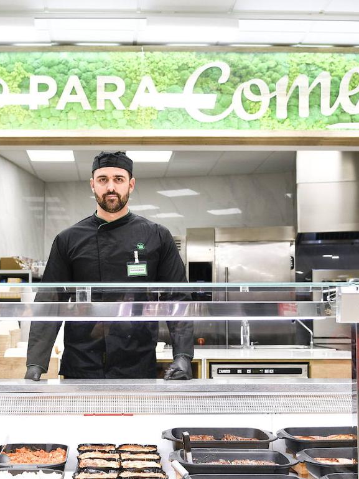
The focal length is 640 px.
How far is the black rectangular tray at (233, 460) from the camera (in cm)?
161.6
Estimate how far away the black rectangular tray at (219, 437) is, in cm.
173.0
